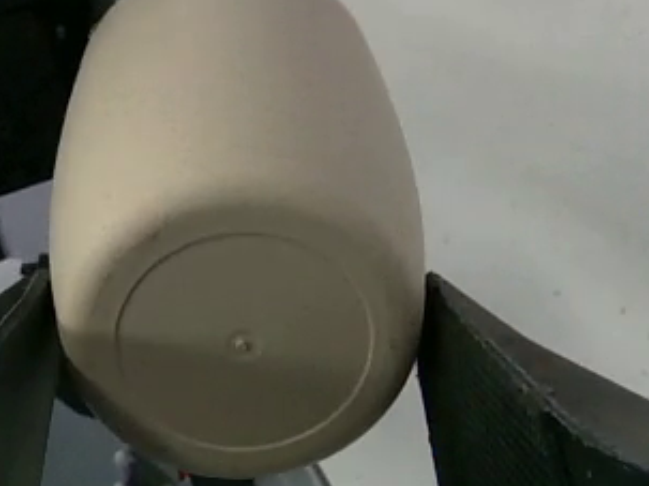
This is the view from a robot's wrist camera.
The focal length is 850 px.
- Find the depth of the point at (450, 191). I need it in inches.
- 19.7 in
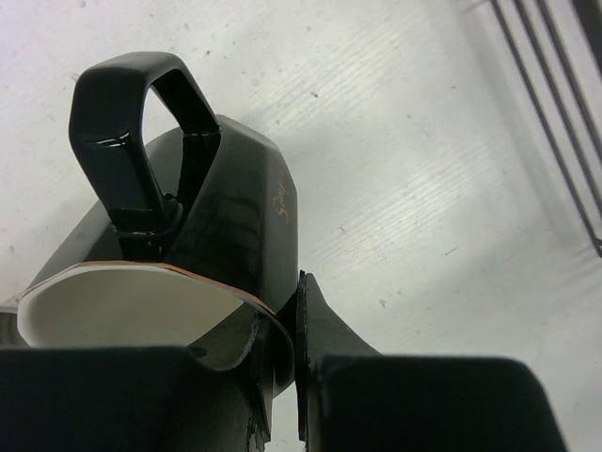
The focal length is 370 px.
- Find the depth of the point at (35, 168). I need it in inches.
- 9.8 in
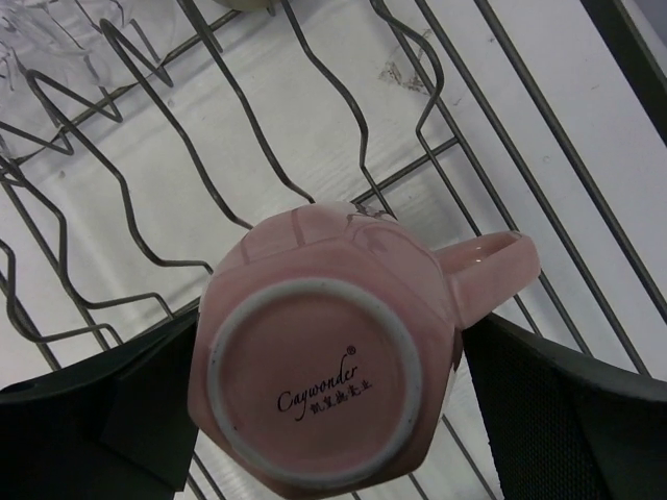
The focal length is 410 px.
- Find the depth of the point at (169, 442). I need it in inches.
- 4.2 in
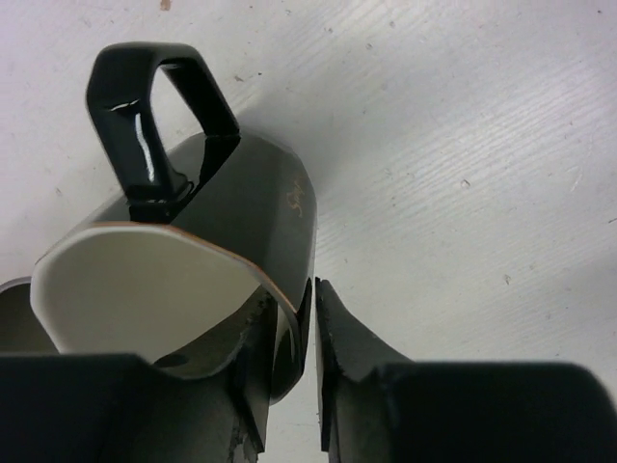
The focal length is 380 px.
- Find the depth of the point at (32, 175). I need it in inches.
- 8.8 in
